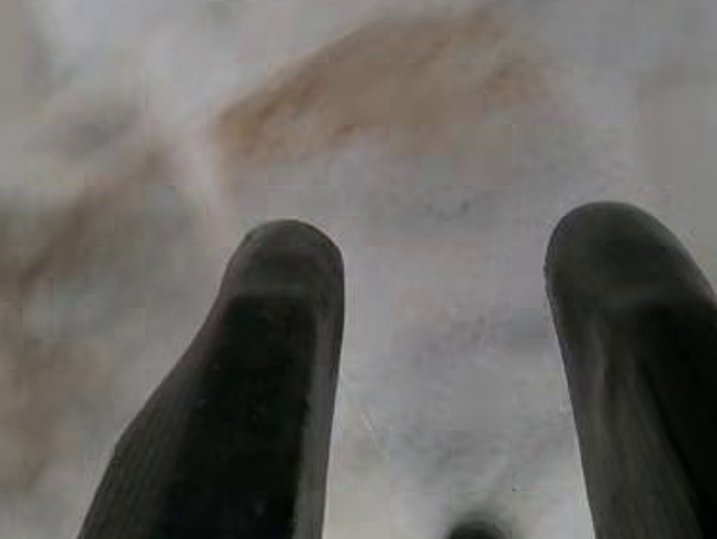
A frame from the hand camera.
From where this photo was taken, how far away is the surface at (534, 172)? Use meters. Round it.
0.67
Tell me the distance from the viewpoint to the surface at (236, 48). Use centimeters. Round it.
68
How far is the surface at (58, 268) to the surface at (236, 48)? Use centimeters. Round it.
24
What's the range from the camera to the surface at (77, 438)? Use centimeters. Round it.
68
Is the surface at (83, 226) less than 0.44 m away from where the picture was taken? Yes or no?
no
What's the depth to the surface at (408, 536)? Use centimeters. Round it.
66
